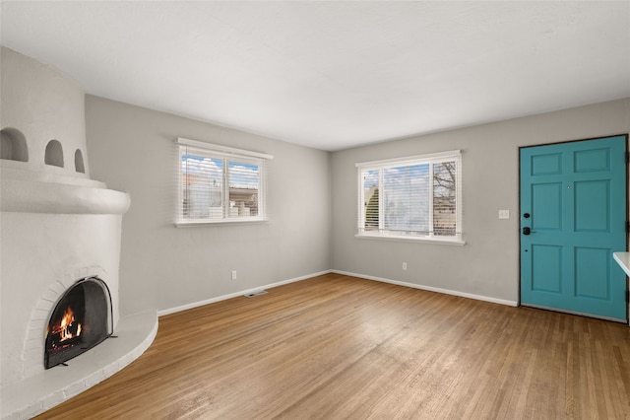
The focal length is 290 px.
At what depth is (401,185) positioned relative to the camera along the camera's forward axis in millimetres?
5258

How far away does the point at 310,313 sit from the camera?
3803 millimetres

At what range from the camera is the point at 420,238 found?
4.98 metres

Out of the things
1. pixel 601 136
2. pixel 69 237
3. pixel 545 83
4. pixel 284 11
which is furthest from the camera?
pixel 601 136

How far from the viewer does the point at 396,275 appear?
17.3ft

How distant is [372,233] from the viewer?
18.6 ft

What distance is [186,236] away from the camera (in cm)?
396

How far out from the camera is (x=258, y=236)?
15.9ft

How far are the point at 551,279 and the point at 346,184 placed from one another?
11.6 feet

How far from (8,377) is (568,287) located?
5.61 meters

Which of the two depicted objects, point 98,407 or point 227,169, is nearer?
point 98,407

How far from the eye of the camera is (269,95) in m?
3.22

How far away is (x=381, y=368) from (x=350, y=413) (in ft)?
2.12

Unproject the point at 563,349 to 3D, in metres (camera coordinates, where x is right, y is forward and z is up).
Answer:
(2.34, 2.77, -1.31)

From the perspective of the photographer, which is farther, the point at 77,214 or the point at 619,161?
the point at 619,161

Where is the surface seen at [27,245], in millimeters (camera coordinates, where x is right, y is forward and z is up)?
(-2129, 2174, -258)

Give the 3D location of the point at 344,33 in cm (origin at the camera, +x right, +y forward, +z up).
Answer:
(21, 209, 125)

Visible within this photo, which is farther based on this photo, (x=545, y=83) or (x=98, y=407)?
(x=545, y=83)

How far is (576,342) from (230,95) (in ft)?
14.3

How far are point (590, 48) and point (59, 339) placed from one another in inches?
191

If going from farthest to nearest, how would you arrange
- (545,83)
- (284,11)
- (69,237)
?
(545,83) > (69,237) > (284,11)

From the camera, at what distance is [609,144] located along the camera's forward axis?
3.46m

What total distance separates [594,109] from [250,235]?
484 centimetres
